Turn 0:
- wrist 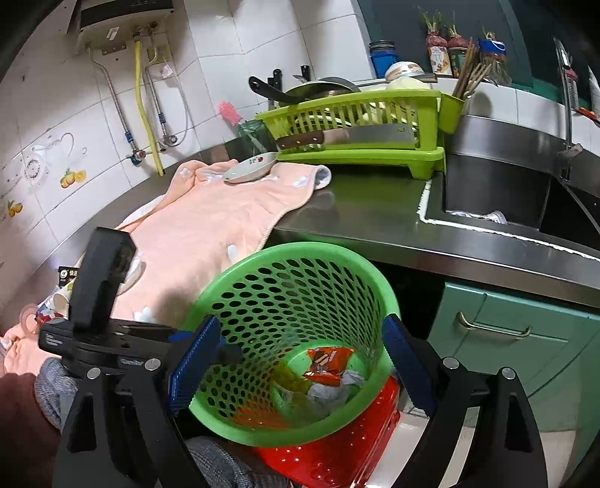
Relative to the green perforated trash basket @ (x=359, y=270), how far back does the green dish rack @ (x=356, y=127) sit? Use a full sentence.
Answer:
The front-to-back separation from the green perforated trash basket @ (x=359, y=270) back to the green dish rack @ (x=356, y=127) is 10.8cm.
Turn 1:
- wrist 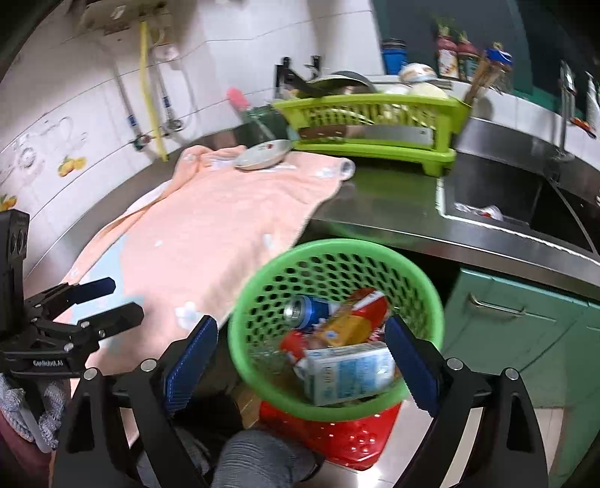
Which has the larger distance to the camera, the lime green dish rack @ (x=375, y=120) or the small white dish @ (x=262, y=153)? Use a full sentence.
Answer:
Ranking the lime green dish rack @ (x=375, y=120) and the small white dish @ (x=262, y=153) by depth, the farther comes out as the small white dish.
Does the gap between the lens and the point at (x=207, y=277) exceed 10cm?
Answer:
Yes
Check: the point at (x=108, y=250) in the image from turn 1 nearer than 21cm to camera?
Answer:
No
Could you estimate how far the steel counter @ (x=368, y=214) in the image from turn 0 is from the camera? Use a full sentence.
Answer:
Seen from the camera, the steel counter @ (x=368, y=214) in the image from turn 0 lies at a depth of 33.2cm.
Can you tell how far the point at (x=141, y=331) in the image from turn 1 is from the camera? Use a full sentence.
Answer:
By my estimate, the point at (x=141, y=331) in the image from turn 1 is 25.1cm from the camera.
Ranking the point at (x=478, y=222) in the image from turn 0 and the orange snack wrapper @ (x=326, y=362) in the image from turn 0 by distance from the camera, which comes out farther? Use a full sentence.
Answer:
Between the point at (x=478, y=222) in the image from turn 0 and the orange snack wrapper @ (x=326, y=362) in the image from turn 0, the more distant from the lens is the orange snack wrapper @ (x=326, y=362) in the image from turn 0.
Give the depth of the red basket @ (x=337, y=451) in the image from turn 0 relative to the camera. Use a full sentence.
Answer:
The distance between the lens and the red basket @ (x=337, y=451) in the image from turn 0 is 29.0cm.
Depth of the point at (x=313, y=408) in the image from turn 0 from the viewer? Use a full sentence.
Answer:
Looking through the camera, the point at (x=313, y=408) in the image from turn 0 is about 33.4cm away.
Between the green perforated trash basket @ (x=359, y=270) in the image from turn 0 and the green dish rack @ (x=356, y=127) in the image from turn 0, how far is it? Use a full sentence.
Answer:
The vector from the green dish rack @ (x=356, y=127) in the image from turn 0 to the green perforated trash basket @ (x=359, y=270) in the image from turn 0 has a length of 28.4cm.
